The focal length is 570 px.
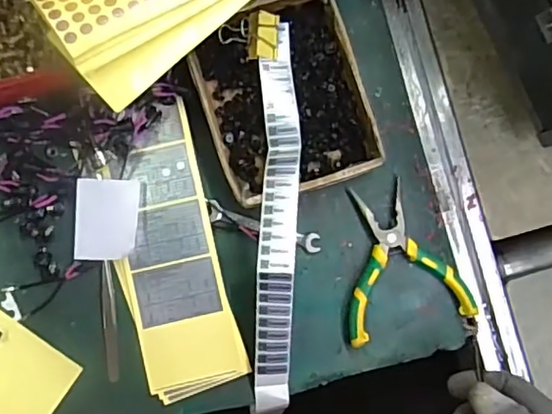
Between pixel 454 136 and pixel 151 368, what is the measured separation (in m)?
0.37

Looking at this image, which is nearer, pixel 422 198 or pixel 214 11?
pixel 214 11

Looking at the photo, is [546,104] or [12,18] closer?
[12,18]

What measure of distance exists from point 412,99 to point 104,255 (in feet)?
1.10

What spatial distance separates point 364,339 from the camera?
0.52 m

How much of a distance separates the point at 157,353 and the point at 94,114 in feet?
0.74

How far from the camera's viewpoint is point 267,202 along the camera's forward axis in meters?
0.49

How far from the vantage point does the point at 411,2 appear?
1.881 ft

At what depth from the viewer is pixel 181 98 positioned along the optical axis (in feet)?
1.72

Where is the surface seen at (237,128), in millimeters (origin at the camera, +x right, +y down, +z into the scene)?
(-35, -72, 516)

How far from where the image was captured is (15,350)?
50.8cm

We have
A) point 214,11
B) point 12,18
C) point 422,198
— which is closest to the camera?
point 214,11

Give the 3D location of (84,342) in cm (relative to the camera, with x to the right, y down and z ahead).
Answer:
(-17.5, 12.4, 51.5)

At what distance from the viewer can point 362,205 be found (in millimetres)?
536

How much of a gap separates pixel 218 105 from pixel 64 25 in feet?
0.53

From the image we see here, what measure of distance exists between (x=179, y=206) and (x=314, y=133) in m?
0.14

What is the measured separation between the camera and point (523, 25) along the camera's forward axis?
1.830ft

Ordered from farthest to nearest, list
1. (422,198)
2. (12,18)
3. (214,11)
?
(422,198) > (12,18) > (214,11)

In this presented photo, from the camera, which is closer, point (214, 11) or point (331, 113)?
point (214, 11)

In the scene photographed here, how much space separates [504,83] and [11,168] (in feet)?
1.58

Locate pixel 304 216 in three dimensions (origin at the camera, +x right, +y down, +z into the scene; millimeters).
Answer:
(27, 9, 540)

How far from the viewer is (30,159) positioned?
0.51 meters

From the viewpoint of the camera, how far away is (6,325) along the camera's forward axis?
0.51 meters
